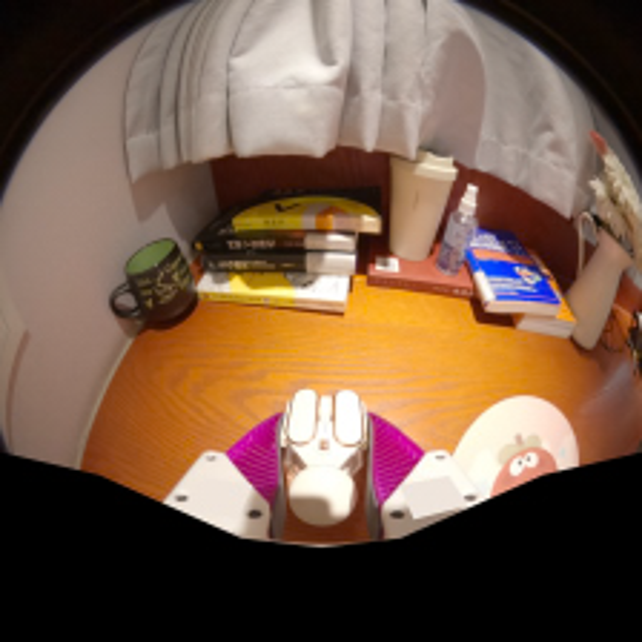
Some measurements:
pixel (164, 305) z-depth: 27 centimeters
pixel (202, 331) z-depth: 30 centimeters
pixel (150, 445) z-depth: 19 centimeters
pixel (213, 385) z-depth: 25 centimeters
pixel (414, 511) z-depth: 6 centimeters
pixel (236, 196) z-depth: 44 centimeters
